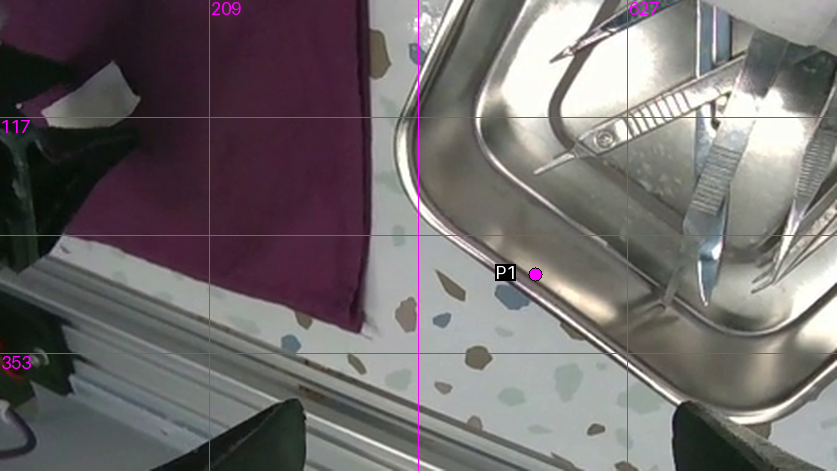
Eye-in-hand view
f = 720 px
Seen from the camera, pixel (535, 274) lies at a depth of 0.26 m.
